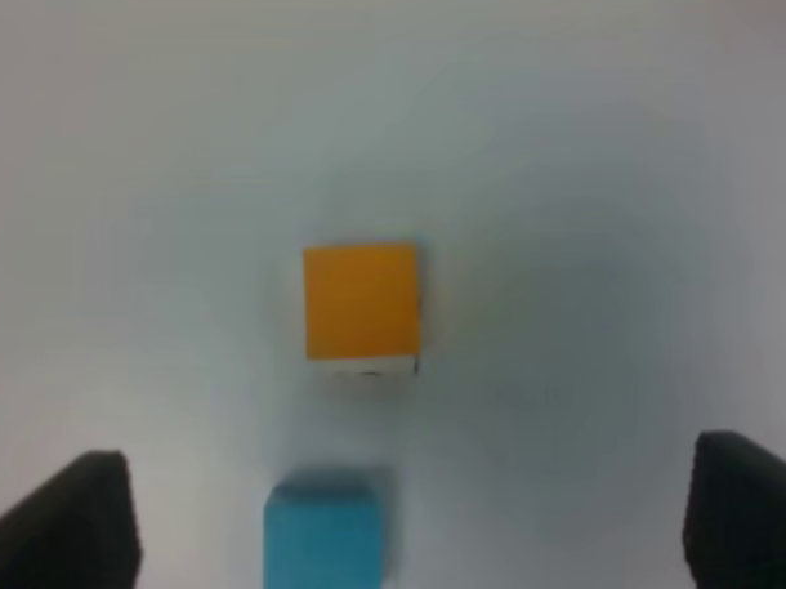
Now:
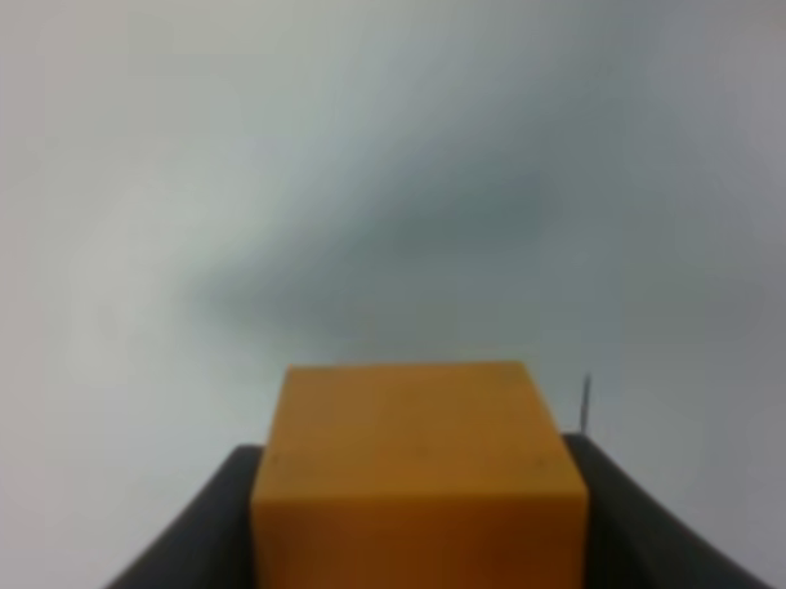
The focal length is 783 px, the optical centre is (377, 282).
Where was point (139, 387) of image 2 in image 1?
[160, 300]
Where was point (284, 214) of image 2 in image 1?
[246, 203]
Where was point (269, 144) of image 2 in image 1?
[240, 167]
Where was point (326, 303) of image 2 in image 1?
[267, 251]
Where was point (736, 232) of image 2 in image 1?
[482, 214]
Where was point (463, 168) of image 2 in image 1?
[340, 180]
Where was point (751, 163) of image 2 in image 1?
[485, 179]
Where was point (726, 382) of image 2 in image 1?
[487, 297]
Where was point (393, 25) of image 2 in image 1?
[303, 110]
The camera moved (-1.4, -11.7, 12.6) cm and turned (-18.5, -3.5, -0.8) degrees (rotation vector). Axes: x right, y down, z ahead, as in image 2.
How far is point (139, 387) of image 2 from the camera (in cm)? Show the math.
Match in image 1: (160, 300)
Lens distortion: small
Corrected for the turn = (160, 300) rotated by (18.5, 3.5, 0.8) degrees = (204, 39)
Disparity in y = 39 - 387 = -348 px
Pixels from centre = 39 - 282 = -243 px
Depth = (focal length * move down - pixels from centre * move ahead) / disparity = (783 * (-11.7) - (-243) * 12.6) / (-348) = (-9161.1 - (-3061.8)) / (-348) = -6099.3 / (-348) = 17.5 cm
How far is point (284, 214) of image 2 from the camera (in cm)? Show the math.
Match in image 1: (246, 203)
Lens distortion: small
Corrected for the turn = (246, 203) rotated by (18.5, 3.5, 0.8) degrees = (289, -71)
Disparity in y = -71 - 214 = -285 px
Pixels from centre = -71 - 282 = -353 px
Depth = (focal length * move down - pixels from centre * move ahead) / disparity = (783 * (-11.7) - (-353) * 12.6) / (-285) = (-9161.1 - (-4447.8)) / (-285) = -4713.3 / (-285) = 16.5 cm
